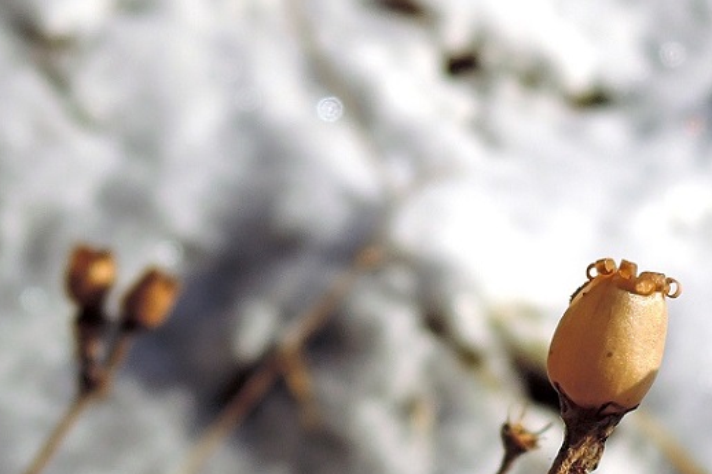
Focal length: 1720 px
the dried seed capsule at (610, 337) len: 1 centimetre
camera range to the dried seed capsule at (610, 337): 13 centimetres
